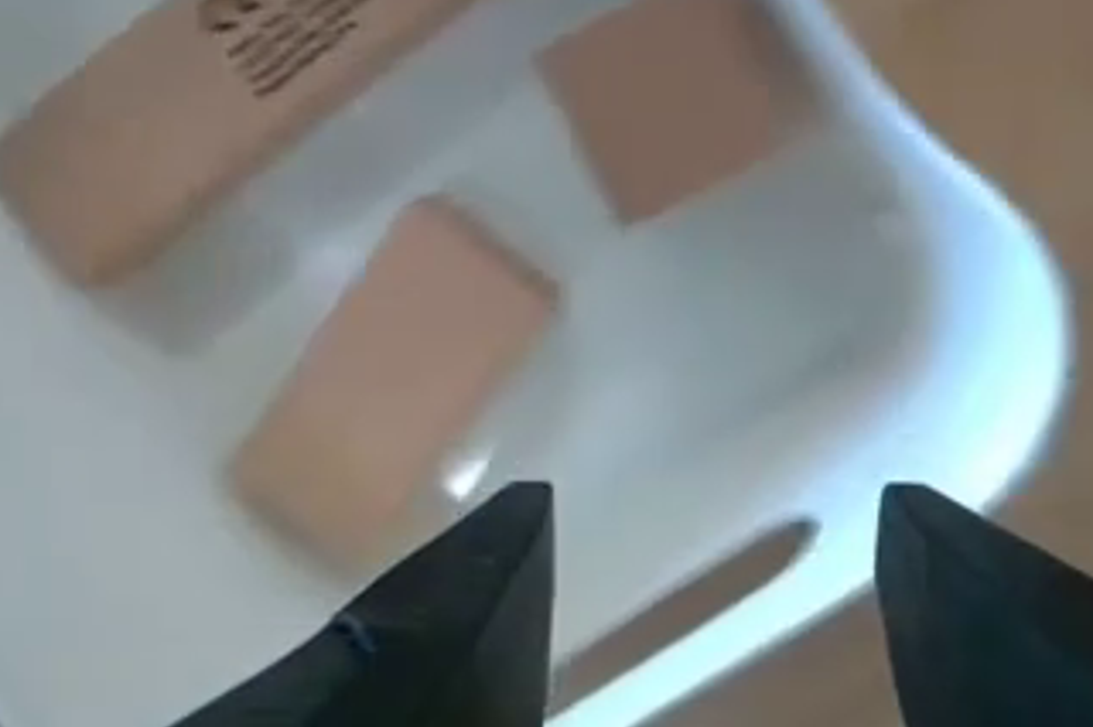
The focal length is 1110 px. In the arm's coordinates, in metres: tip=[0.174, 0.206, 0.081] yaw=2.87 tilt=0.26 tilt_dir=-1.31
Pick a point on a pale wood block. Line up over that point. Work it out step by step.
Pale wood block: pixel (674, 76)
Where the gripper would land: (758, 389)
Error right in the image ≈ -0.012 m
Error up in the image ≈ 0.053 m
Image right, in the arm's axes = (cos(yaw), sin(yaw)) = (cos(2.87), sin(2.87)) = (-0.963, 0.268)
Image up, in the arm's axes = (-sin(yaw), cos(yaw)) = (-0.268, -0.963)
Move = error right · image right + error up · image up = -0.012 · (-0.963, 0.268) + 0.053 · (-0.268, -0.963) = (-0.003, -0.054) m
New position = tip + move = (0.174, 0.206) + (-0.003, -0.054) = (0.171, 0.152) m
Length of the move = √((-0.003)² + (-0.054)²) = 0.054 m
Lined up before moving (within 0.02 m)? 0.054 ≥ 0.02, so no
